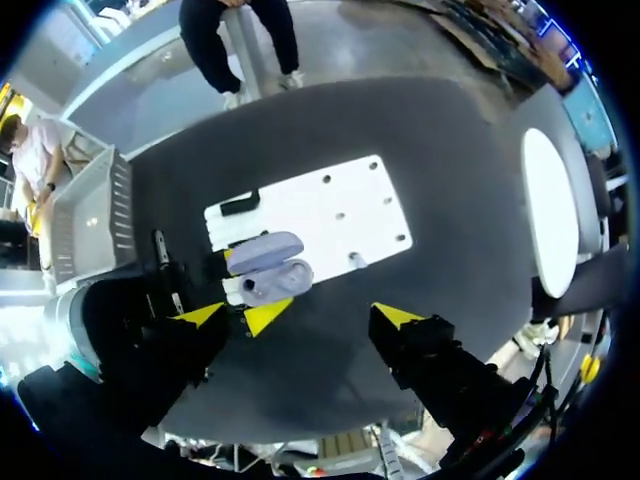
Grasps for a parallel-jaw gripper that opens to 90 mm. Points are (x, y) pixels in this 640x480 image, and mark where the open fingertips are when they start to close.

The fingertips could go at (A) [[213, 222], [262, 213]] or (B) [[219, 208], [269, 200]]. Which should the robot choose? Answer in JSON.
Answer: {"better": "B", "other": "slips"}

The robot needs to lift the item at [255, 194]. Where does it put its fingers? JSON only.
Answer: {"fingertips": [[241, 195], [247, 221]]}

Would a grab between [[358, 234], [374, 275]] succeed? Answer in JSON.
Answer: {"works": false, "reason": "slips"}

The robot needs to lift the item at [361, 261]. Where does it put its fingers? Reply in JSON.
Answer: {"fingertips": [[345, 264], [366, 254]]}

